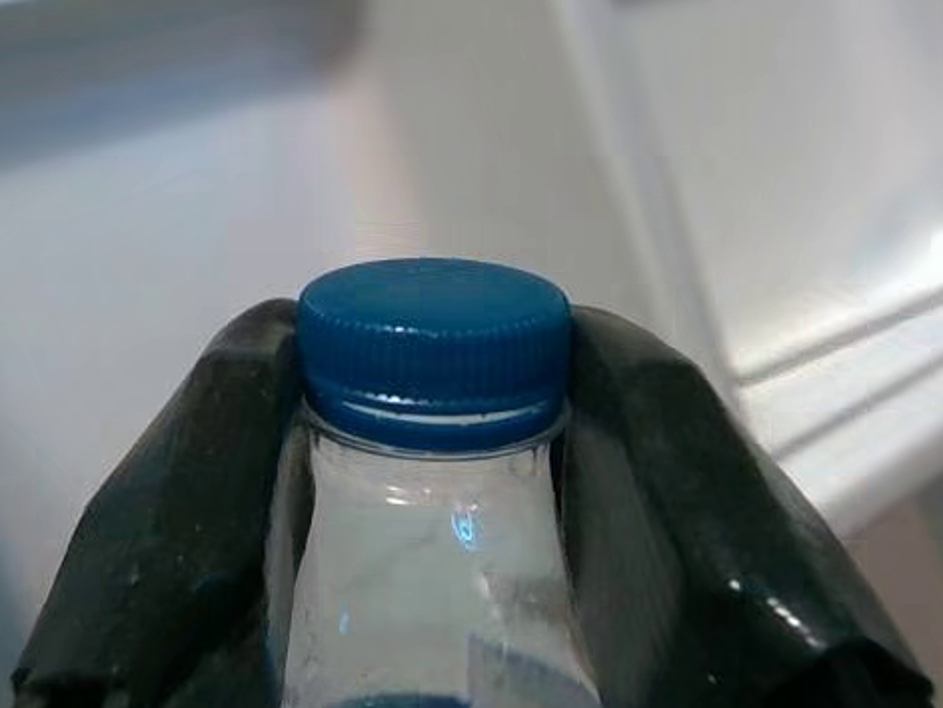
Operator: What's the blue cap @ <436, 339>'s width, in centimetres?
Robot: Approximately 2.7 cm.
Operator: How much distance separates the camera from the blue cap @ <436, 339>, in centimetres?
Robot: It's roughly 7.7 cm from the lens.
